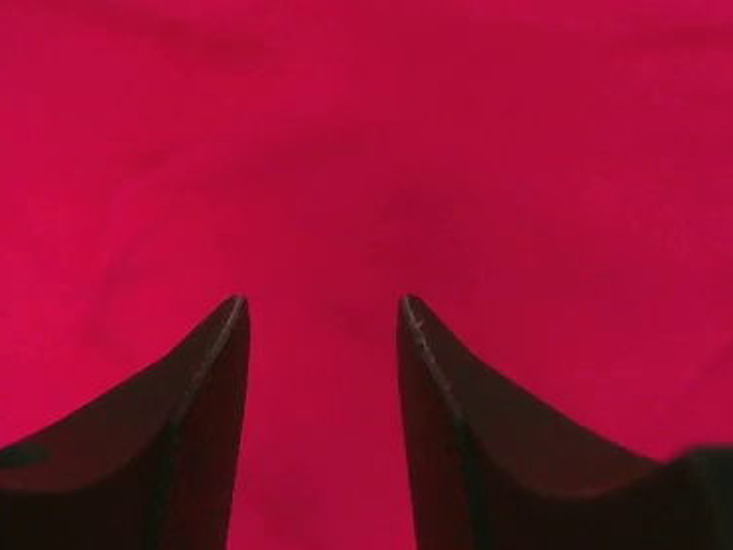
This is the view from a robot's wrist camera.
Report the depth value at the surface at (x=613, y=30). Reply in plain English.
It's roughly 235 millimeters from the lens.
Report the depth value at the surface at (x=115, y=198). Reply in plain English.
It's roughly 257 millimeters from the lens.
Report the depth value at the surface at (x=568, y=446). Reply in plain English.
It's roughly 80 millimeters from the lens.
Report the depth value at the surface at (x=127, y=0). Reply in plain English.
It's roughly 257 millimeters from the lens.
Report the depth value at the surface at (x=653, y=253). Reply in plain English.
It's roughly 238 millimeters from the lens.
Report the depth value at the surface at (x=97, y=170). Reply in plain English.
It's roughly 258 millimeters from the lens.
For the log: distance between the surface at (x=653, y=253) and the surface at (x=97, y=170)? Reply in plain English.
I get 181 millimeters.
How distant is the surface at (x=505, y=308) from the surface at (x=568, y=446)? Reply in plain English.
I'd say 167 millimeters.
